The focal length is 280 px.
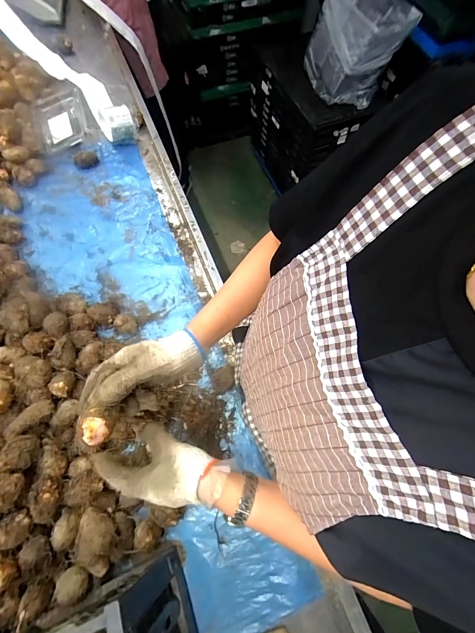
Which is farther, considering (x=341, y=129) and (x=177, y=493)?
(x=341, y=129)

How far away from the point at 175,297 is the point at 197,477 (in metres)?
0.377

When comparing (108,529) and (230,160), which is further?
(230,160)

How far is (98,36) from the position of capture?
33.59 inches

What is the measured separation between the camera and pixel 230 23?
3.523 feet

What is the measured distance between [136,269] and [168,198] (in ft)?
0.690

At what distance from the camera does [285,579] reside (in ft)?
1.549

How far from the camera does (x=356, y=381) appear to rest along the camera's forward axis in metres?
0.216

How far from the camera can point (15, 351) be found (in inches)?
20.91

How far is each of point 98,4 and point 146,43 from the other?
0.149 metres

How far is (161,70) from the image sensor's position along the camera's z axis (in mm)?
1051

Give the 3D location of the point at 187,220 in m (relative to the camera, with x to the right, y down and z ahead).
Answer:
(-0.118, -0.233, 0.674)

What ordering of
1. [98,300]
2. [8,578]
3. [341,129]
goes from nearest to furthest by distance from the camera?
[8,578] → [98,300] → [341,129]

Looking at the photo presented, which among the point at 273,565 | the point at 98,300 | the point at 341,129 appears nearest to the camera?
the point at 273,565

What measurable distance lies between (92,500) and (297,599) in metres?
0.358

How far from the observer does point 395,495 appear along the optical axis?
7.96 inches

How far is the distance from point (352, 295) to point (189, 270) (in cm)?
47.7

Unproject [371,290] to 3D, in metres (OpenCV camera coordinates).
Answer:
(0.102, -0.021, 0.213)

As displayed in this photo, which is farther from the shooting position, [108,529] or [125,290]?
[125,290]

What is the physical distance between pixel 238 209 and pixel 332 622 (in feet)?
5.107

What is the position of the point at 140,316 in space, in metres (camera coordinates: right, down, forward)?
(-0.206, -0.002, 0.616)

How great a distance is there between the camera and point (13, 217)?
671 mm

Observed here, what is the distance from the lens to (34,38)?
32.92 inches
